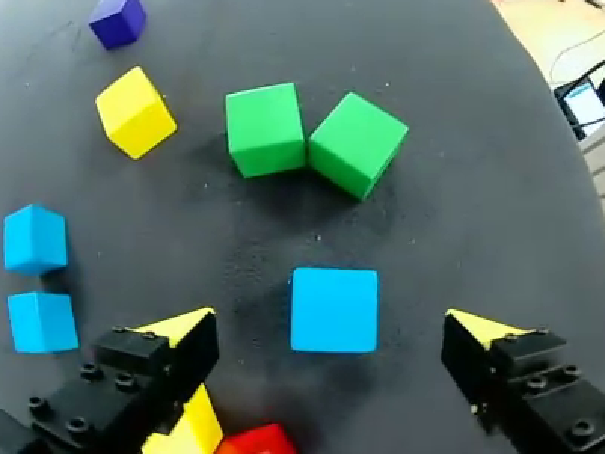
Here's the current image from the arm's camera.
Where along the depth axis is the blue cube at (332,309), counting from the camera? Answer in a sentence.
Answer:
It's roughly 109 mm from the lens.
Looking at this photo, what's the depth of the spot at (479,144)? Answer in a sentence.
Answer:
The spot at (479,144) sits about 152 mm away.
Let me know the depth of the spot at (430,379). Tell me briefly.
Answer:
Estimated at 130 mm.
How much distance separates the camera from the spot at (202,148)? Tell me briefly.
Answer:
Maybe 157 mm.
